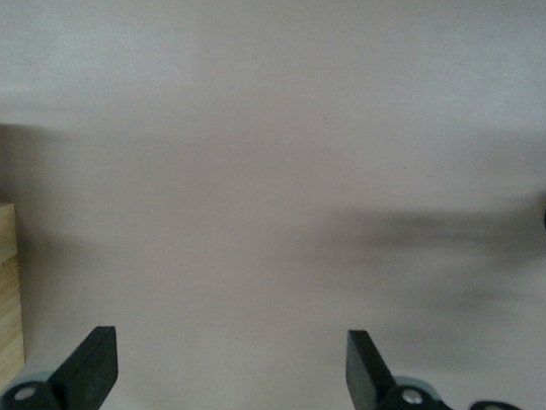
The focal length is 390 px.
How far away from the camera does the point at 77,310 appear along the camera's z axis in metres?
0.583

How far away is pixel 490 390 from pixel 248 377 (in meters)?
0.379

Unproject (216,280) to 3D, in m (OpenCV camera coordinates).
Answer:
(-0.084, 0.111, 0.576)

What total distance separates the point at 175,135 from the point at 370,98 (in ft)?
0.868

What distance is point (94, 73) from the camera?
504 millimetres

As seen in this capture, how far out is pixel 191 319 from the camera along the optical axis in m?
0.590

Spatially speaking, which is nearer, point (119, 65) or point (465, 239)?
point (119, 65)

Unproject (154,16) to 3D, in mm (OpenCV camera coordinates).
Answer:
(-152, -242, 490)

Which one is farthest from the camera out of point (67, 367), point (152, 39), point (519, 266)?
point (519, 266)

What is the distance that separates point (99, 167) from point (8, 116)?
139 millimetres

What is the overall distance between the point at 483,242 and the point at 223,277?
37.8 cm

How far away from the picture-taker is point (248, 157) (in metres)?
0.535

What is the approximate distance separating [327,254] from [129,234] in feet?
0.939

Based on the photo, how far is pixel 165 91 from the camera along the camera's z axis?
1.678 feet

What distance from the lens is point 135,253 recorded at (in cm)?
56.3

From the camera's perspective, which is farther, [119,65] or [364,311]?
[364,311]

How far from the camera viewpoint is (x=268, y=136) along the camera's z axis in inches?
20.80

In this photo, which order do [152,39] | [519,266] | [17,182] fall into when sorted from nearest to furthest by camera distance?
[152,39] < [17,182] < [519,266]

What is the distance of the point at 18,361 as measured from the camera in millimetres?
585

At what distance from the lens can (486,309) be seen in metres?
0.593

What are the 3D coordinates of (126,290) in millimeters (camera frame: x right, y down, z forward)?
(-218, 126, 577)

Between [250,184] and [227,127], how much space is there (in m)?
0.085

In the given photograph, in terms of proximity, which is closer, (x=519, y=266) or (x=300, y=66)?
(x=300, y=66)
